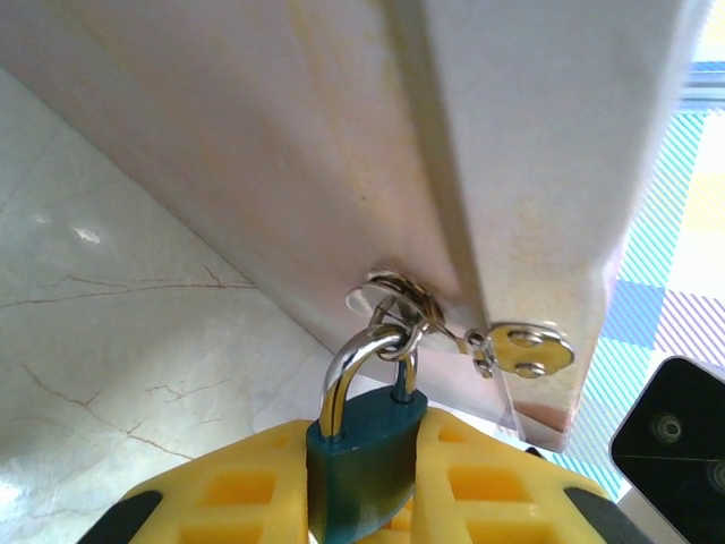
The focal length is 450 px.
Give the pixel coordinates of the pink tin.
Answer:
(340, 147)

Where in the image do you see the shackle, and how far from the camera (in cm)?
(340, 374), 7.5 cm

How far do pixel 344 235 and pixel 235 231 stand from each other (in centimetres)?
3.1

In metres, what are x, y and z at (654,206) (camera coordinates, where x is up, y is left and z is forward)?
(0.098, -0.438, 0.647)

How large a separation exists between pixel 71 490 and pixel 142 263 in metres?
0.049

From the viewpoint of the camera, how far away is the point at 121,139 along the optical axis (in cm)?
7.6

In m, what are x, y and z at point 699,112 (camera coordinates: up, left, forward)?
(0.237, -0.507, 0.650)

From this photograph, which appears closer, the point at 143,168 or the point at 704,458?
the point at 143,168

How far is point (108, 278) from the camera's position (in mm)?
88

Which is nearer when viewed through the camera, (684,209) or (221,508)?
(221,508)

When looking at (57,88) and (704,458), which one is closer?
(57,88)

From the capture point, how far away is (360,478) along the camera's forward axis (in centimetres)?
7.5

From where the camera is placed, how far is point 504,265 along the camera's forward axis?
0.199 feet

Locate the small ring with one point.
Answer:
(418, 337)

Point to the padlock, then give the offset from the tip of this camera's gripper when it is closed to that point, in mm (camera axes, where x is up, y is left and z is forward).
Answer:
[365,453], offset (5, -1, -18)

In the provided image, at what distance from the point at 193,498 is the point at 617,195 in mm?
64

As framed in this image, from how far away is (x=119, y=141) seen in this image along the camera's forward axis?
7.7cm

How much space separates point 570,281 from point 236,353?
0.308 ft

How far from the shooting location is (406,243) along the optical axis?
0.225ft

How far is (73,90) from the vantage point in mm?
68

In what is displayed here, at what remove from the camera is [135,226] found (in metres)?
0.091
